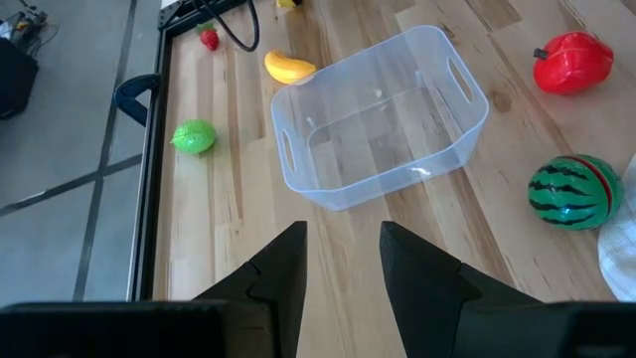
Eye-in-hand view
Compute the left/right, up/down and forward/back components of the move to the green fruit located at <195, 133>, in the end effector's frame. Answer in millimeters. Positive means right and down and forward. [-187, 35, 349]
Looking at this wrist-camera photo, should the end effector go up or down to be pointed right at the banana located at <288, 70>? up
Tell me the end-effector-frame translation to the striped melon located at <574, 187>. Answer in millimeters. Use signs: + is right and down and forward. [187, 33, 136]
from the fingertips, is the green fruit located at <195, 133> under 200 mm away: No.
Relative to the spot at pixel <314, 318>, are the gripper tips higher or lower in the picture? Higher.
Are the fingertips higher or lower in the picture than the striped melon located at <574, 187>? Lower.
